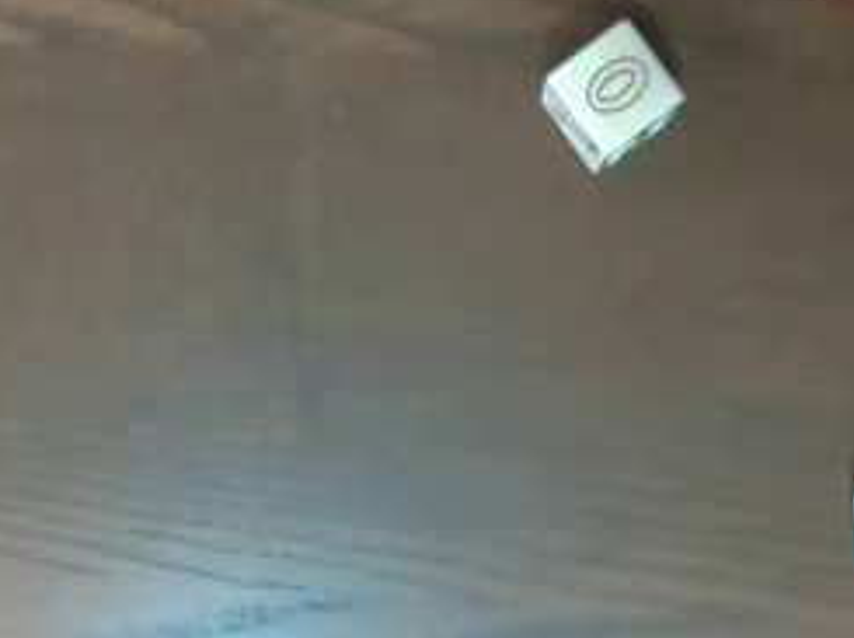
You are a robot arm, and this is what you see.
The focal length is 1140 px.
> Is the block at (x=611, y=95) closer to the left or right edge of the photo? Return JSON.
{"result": "right"}
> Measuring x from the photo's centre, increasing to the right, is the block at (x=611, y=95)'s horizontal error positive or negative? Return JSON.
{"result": "positive"}
